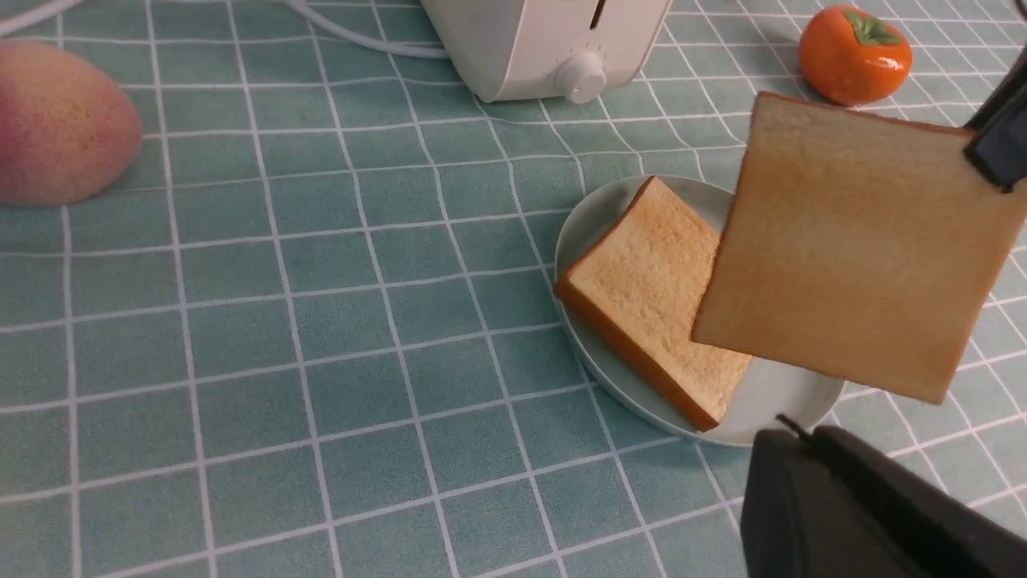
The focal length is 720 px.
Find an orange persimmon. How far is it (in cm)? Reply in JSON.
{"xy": [854, 49], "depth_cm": 53.4}
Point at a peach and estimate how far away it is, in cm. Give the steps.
Location: (69, 115)
Edge pixels: (71, 54), (71, 203)
Size in the image = 203 − 54 = 149 px
Actual size ≈ 6.7 cm
Distance = focal length × actual size / size in the image = 720 × 6.7 / 149 = 32.4 cm
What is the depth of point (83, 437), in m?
0.295
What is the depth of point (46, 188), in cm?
32.6
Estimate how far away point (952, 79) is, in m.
0.666
